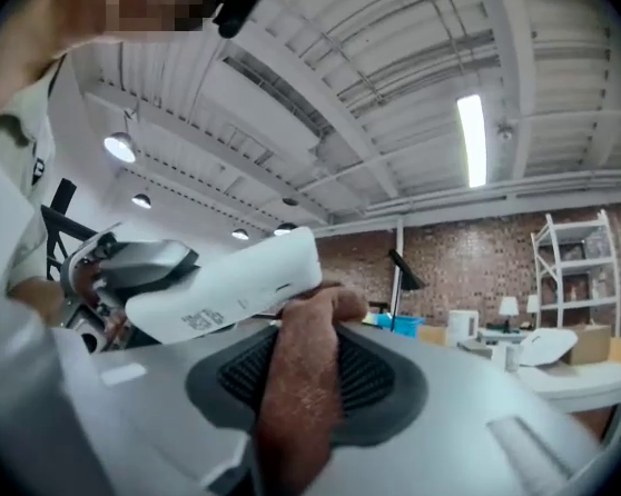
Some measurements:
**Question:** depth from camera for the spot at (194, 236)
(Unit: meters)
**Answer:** approximately 4.391 m

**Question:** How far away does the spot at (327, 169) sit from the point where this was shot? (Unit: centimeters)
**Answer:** approximately 245.4 cm

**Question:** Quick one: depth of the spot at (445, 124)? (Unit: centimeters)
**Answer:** approximately 137.5 cm

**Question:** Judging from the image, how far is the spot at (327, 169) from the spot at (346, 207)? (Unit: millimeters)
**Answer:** approximately 1479 mm

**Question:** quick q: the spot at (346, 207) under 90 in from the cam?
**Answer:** no

